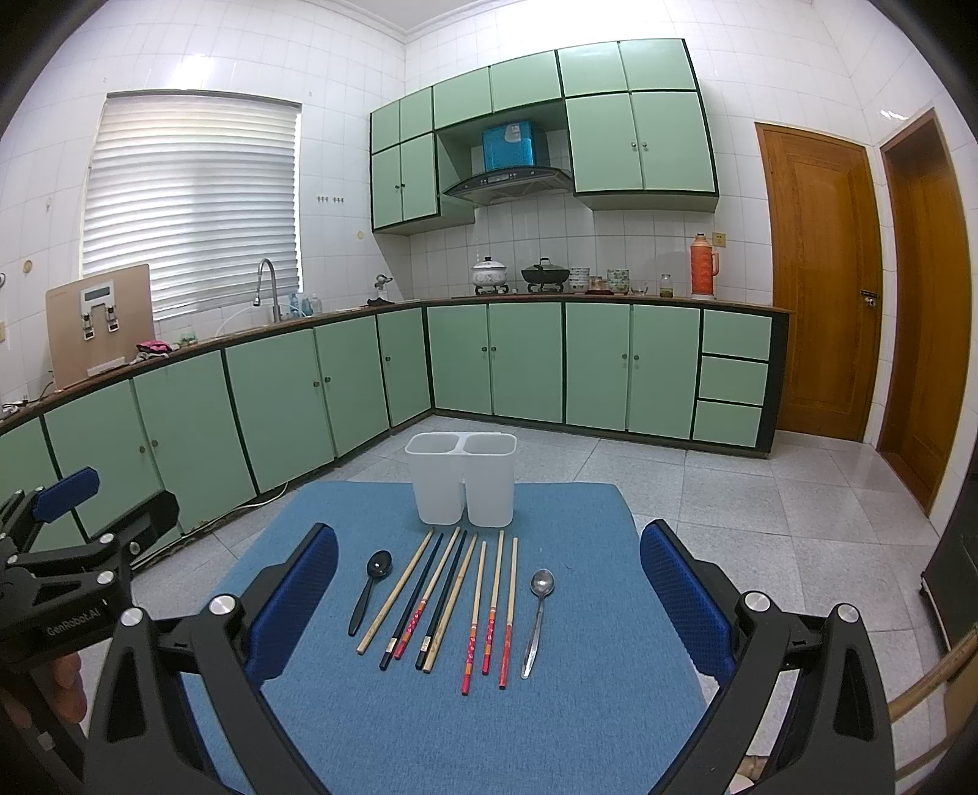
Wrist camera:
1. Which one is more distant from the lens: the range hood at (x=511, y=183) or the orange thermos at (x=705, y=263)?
range hood
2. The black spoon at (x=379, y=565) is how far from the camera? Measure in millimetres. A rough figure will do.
424
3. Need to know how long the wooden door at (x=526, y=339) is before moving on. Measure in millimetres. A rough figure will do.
678
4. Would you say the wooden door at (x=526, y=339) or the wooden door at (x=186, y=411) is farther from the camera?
wooden door at (x=526, y=339)
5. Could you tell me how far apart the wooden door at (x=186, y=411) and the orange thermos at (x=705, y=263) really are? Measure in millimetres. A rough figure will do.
2410
